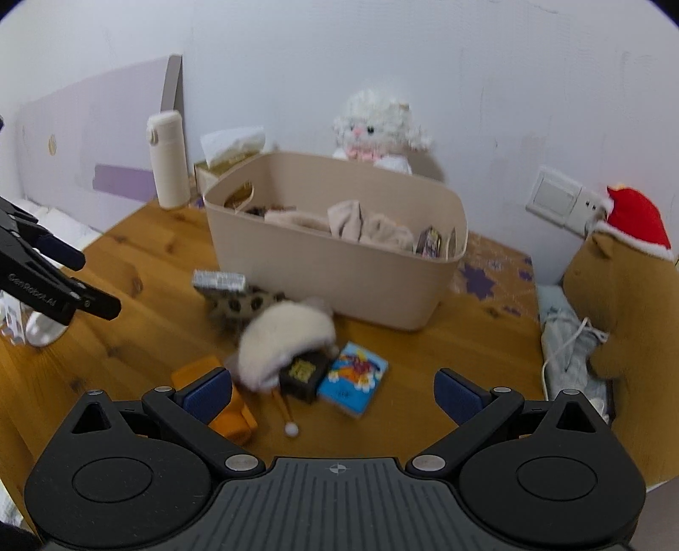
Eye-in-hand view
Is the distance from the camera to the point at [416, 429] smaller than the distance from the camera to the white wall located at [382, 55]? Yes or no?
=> yes
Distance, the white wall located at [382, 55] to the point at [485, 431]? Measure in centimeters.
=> approximately 57.4 cm
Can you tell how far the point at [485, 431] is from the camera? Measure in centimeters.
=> approximately 6.7 cm
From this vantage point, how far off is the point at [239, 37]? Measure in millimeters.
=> approximately 477 mm
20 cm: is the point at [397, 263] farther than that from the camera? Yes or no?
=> yes
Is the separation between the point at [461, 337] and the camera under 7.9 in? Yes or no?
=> no
